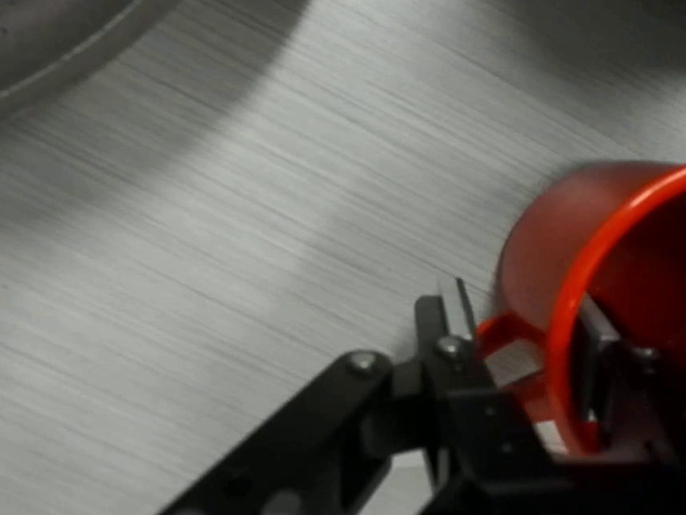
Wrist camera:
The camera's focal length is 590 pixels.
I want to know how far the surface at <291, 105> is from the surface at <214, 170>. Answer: 1.4 inches
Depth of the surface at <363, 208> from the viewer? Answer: 8.2 inches
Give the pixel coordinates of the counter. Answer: <269, 269>
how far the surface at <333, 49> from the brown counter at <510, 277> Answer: no brown counter in view
